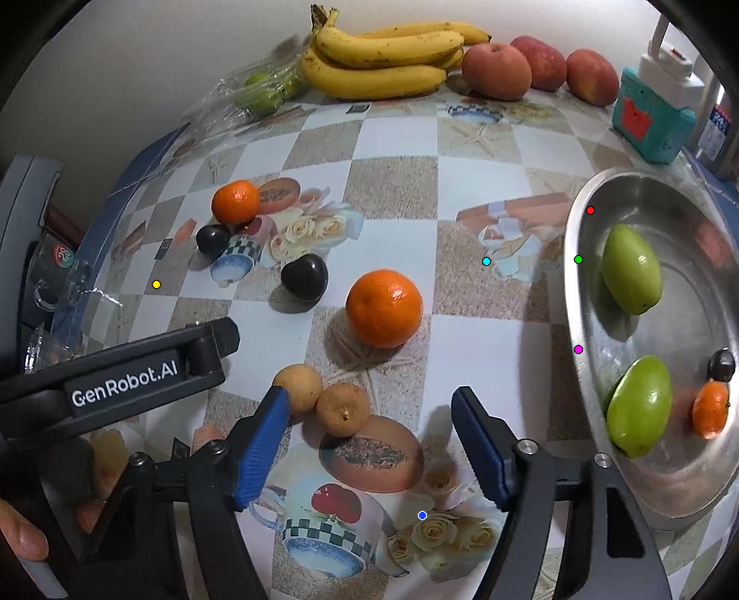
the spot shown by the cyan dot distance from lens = 15cm
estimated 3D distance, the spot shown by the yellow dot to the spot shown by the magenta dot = 32cm
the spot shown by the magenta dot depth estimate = 9cm
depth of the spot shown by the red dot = 12cm
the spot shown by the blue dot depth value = 11cm
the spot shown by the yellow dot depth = 22cm
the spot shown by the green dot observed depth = 11cm
